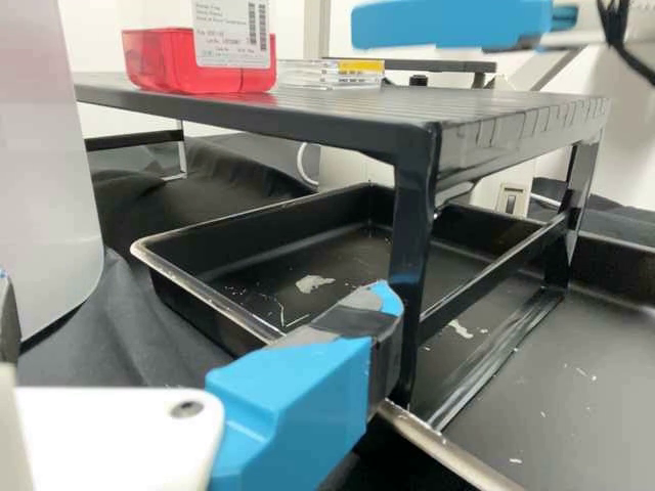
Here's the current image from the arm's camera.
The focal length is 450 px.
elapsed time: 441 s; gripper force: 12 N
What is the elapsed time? 441 s
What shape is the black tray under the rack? It is a shallow rectangle with raised sides and rounded corners.
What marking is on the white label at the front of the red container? Printed text and a barcode
Tell me by how much the point at (626,99) is farther from the camera than the point at (18,249). In millimetres, please. 294 mm
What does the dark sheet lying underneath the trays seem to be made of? It seems to be made of black fabric.
